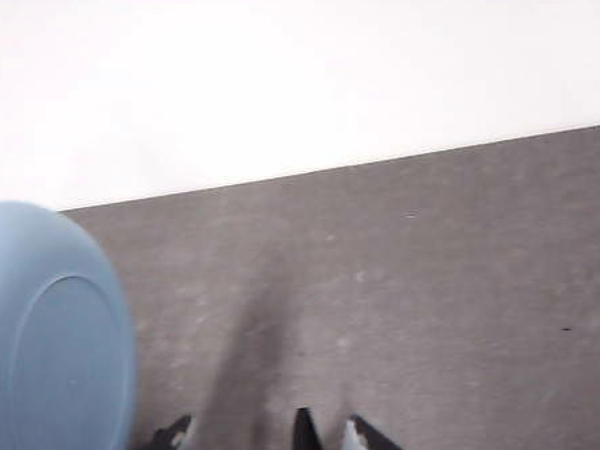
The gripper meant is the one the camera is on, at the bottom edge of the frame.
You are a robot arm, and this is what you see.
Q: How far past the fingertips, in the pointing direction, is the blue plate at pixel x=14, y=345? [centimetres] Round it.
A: 14 centimetres
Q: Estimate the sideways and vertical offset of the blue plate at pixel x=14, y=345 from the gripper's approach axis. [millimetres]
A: left by 118 millimetres, down by 42 millimetres
